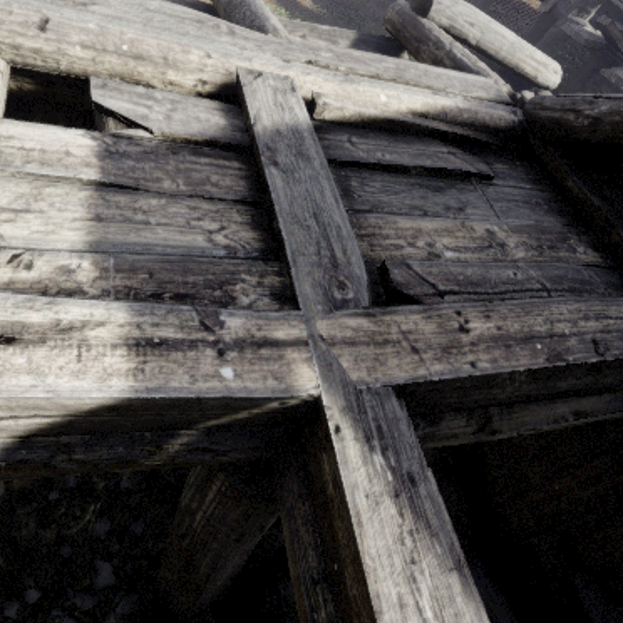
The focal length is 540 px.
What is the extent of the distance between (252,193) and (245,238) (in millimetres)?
326

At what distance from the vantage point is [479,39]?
5.92 metres

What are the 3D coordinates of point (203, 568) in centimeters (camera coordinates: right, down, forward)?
(-70, 165, 387)

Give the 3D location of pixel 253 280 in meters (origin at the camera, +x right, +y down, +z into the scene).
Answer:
(-0.26, -0.15, 2.42)

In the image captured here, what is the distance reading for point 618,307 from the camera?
298 centimetres

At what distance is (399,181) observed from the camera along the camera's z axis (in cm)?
340

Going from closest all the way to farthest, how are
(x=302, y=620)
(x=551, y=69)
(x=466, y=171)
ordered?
(x=302, y=620) < (x=466, y=171) < (x=551, y=69)

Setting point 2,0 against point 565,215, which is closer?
point 2,0

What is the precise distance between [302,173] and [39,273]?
1.37 meters

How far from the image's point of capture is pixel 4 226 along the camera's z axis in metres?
2.24

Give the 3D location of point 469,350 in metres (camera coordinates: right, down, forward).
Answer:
(0.73, 0.17, 2.47)

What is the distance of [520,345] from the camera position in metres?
2.58

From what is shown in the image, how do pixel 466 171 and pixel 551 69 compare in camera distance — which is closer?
pixel 466 171

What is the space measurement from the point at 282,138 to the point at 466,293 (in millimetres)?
1339

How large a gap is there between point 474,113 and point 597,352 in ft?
7.09

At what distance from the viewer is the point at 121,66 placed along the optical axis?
9.90 feet

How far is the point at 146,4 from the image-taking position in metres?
3.28

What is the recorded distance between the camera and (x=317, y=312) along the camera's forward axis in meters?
2.33

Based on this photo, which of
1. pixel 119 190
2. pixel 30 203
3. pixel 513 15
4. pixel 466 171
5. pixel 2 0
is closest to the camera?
pixel 30 203

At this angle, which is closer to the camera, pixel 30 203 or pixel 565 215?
pixel 30 203

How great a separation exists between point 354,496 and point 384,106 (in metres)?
2.74

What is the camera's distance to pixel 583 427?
4174 millimetres

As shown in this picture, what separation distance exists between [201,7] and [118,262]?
14.1 feet
